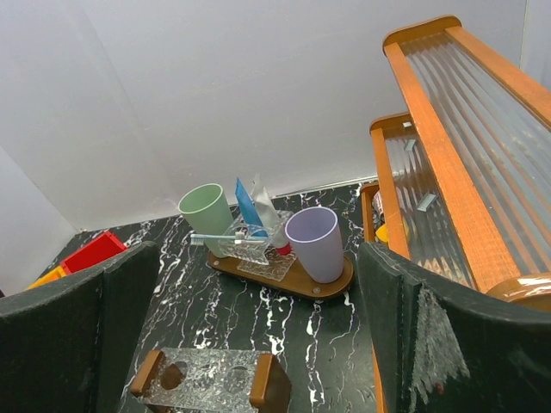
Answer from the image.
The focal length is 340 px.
* **jaw tips to the wooden tray at (297, 283) forward along the approach axis:** 0.177 metres
* **the wooden tray at (297, 283) lateral offset from jaws:** 0.046 metres right
* **the lilac cup along-axis offset from the jaw tips:** 0.228 metres
* **lateral correction for the lilac cup:** Right
